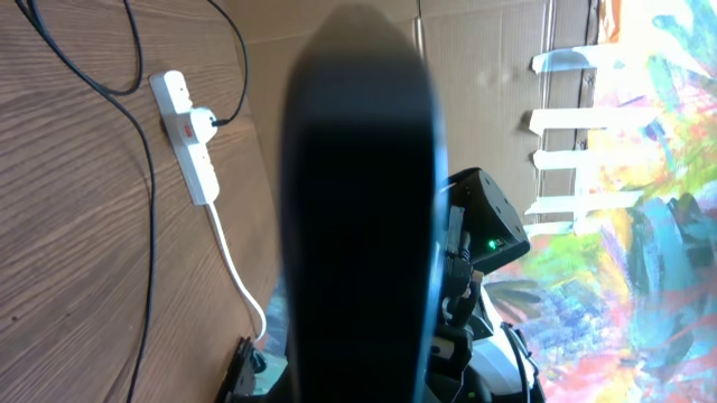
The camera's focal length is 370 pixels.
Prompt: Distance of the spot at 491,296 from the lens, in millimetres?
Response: Close to 1178 mm.

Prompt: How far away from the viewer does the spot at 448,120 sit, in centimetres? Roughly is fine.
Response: The camera is 93 cm from the spot at 448,120.

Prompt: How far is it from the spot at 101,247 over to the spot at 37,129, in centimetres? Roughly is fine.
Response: Roughly 13 cm in a straight line.

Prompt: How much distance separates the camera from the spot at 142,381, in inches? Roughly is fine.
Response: Close to 17 in.

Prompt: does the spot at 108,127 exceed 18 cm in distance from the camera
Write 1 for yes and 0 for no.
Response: 1

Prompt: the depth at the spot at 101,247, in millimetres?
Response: 384 mm, roughly.

